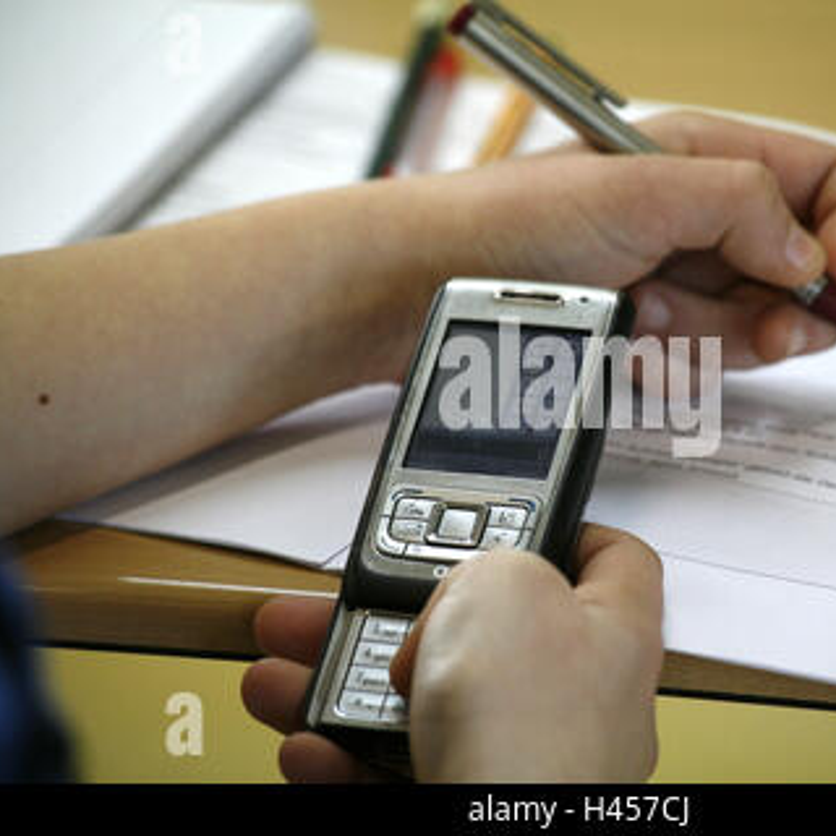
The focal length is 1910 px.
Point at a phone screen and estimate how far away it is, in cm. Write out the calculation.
Location: (497, 401)
Edge pixels: (416, 468), (581, 330)
Apparent size = √((581 - 416)² + (468 - 330)²) = 215 px
Actual size ≈ 5.8 cm
Depth = focal length × actual size / apparent size = 1910 × 5.8 / 215 = 51.5 cm
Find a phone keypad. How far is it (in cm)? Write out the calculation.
Location: (453, 526)
Edge pixels: (377, 531), (534, 523)
Apparent size = √((534 - 377)² + (531 - 523)²) = 157 px
Actual size ≈ 4.0 cm
Depth = focal length × actual size / apparent size = 1910 × 4.0 / 157 = 48.7 cm
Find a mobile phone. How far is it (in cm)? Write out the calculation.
Location: (468, 476)
Edge pixels: (333, 738), (568, 288)
Apparent size = √((568 - 333)² + (738 - 288)²) = 508 px
Actual size ≈ 13.3 cm
Depth = focal length × actual size / apparent size = 1910 × 13.3 / 508 = 50.0 cm
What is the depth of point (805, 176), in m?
0.61
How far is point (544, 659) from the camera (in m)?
0.43
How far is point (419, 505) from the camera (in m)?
0.49
